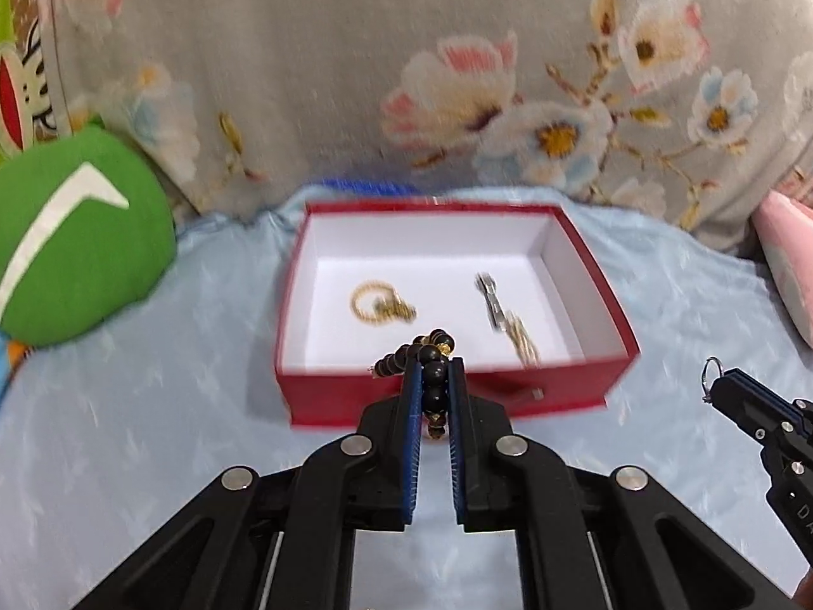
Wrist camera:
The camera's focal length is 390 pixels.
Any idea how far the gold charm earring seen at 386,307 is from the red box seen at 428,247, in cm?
around 10.8cm
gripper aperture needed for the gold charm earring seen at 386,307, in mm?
around 67mm
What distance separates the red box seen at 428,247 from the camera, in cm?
around 51.9cm
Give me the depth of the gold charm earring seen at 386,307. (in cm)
around 45.7cm
